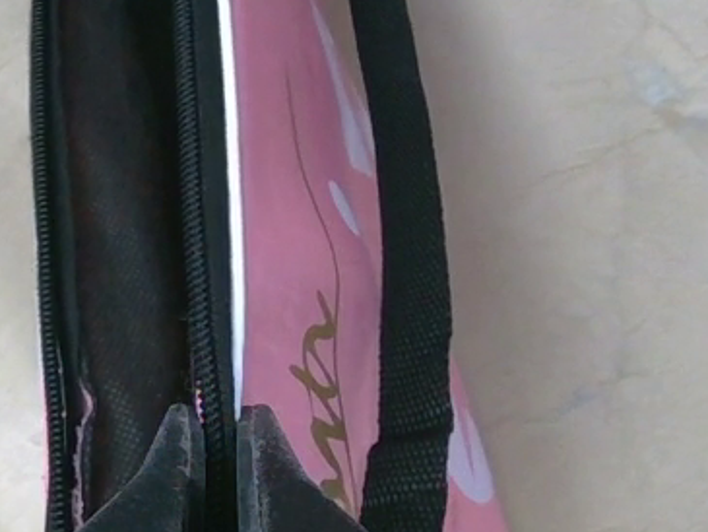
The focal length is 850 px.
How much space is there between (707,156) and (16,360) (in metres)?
0.320

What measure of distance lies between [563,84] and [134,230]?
0.244 metres

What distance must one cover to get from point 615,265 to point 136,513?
0.303 meters

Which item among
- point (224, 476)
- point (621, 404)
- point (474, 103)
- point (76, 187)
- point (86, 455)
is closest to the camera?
point (224, 476)

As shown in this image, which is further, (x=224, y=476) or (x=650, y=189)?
(x=650, y=189)

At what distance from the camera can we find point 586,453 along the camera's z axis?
352 millimetres

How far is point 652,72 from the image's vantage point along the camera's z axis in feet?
1.222

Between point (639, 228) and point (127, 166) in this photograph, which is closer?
point (127, 166)

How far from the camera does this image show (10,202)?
41.0 cm

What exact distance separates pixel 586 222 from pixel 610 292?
3.0 cm

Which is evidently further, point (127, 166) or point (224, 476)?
point (127, 166)

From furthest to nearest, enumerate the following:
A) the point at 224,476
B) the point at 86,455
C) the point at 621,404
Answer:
the point at 621,404
the point at 86,455
the point at 224,476

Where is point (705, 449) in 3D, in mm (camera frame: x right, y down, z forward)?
(135, 72, 346)

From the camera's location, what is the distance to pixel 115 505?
9.2 cm

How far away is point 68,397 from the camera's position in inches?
6.54

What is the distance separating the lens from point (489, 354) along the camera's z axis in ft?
1.194

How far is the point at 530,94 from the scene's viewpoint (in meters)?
0.379

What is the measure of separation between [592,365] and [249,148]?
236 mm

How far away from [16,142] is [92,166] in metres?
0.256

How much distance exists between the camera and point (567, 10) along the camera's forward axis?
38.2cm

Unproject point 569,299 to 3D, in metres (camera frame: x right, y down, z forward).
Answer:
(0.087, 0.015, 0.363)

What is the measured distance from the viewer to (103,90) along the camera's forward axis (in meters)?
0.195

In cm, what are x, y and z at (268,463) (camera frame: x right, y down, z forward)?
(-1.1, 2.6, 10.9)
